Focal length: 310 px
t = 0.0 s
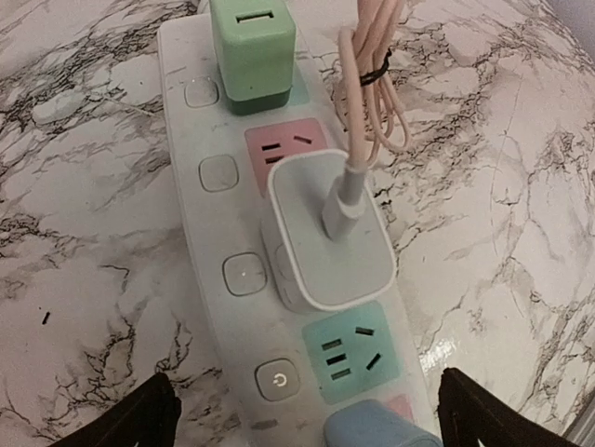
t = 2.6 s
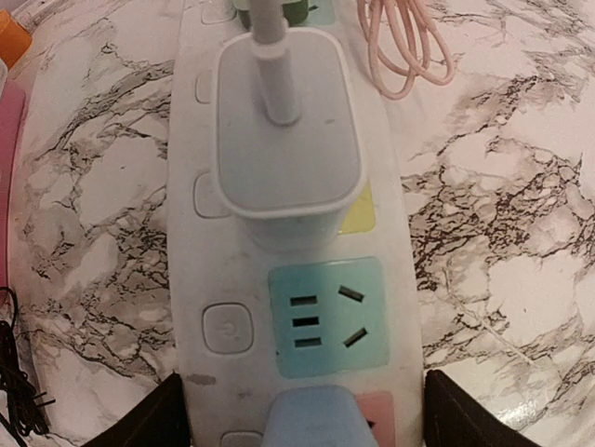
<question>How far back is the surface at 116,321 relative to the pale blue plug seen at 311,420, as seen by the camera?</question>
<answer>About 5.5 cm further away.</answer>
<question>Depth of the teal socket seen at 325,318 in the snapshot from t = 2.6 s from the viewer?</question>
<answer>It's 9.1 cm away.</answer>
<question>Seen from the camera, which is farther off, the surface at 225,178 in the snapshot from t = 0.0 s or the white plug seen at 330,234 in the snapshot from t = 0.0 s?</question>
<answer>the surface at 225,178 in the snapshot from t = 0.0 s</answer>
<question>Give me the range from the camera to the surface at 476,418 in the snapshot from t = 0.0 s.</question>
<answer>6.6 cm, roughly.</answer>
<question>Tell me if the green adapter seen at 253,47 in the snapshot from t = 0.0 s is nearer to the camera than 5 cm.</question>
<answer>No</answer>
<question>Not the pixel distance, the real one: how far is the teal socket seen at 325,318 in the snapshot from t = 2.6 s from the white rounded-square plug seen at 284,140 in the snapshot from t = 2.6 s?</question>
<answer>It comes to 5.4 cm.</answer>
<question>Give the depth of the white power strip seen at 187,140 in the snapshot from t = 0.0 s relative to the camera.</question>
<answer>Its depth is about 12.2 cm.</answer>
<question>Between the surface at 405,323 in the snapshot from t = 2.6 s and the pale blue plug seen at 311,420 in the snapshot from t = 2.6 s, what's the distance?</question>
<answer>Best guess: 4.2 cm.</answer>
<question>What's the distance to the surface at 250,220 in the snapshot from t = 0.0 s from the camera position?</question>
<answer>Roughly 11.9 cm.</answer>
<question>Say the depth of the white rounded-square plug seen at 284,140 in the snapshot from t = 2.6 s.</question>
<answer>It's roughly 6.1 cm from the lens.</answer>
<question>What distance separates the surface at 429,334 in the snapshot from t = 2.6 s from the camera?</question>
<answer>Maybe 11.7 cm.</answer>
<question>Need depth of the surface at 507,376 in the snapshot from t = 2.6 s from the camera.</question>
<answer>Around 11.2 cm.</answer>
